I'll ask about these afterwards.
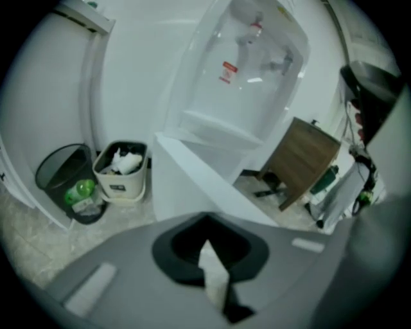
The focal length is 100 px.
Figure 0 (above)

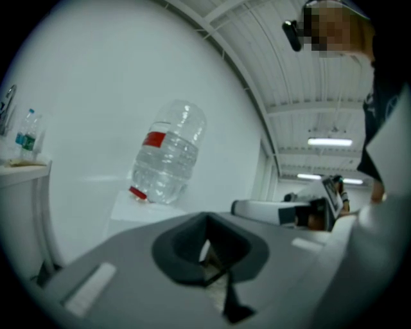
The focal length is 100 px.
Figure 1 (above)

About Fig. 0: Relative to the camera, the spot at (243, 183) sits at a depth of 88 centimeters.
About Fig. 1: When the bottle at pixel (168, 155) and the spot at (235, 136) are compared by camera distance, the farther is the spot at (235, 136).
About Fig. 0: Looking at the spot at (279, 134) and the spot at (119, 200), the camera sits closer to the spot at (119, 200).
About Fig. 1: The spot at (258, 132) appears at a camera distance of 200 centimeters.
